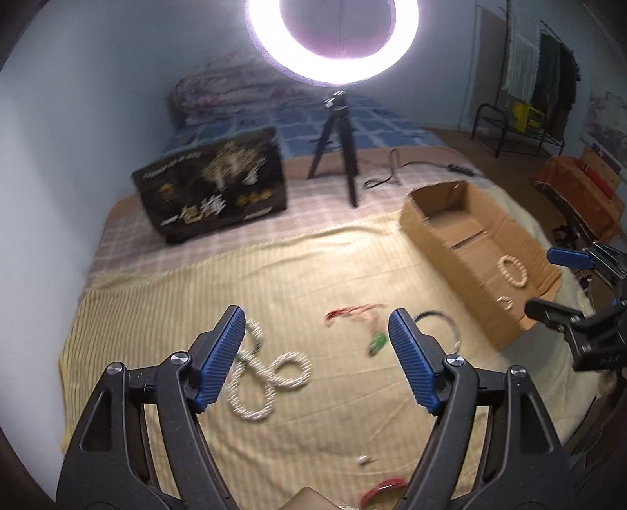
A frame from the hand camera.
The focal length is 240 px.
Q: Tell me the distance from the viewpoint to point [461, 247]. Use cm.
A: 33.9
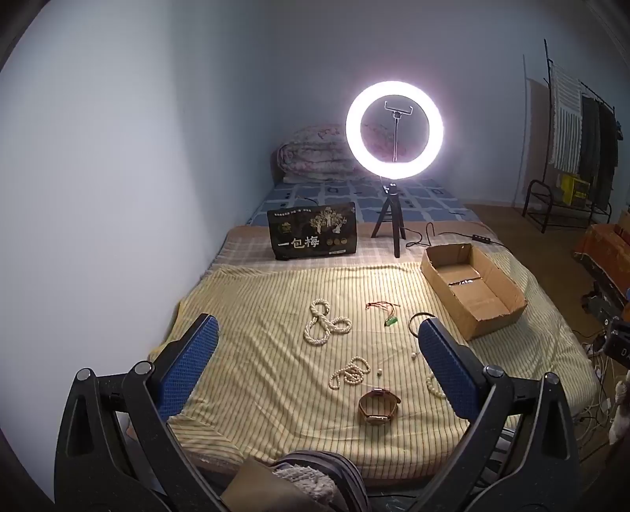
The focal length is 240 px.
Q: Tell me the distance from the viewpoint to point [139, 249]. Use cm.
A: 39.2
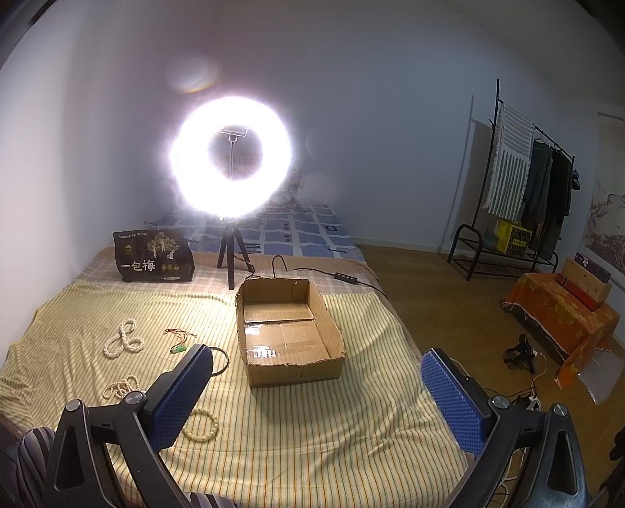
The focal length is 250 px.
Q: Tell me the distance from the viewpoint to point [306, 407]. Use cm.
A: 34.4
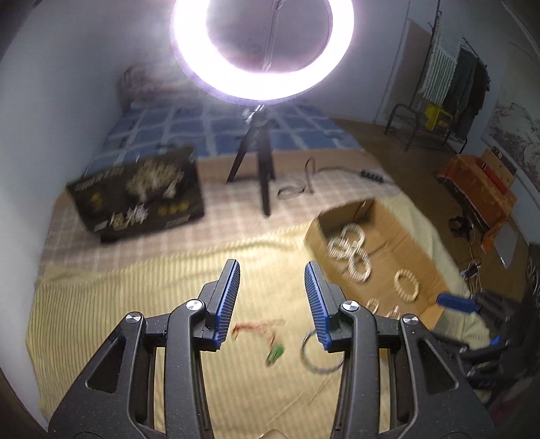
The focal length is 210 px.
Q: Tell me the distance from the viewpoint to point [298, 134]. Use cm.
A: 70.0
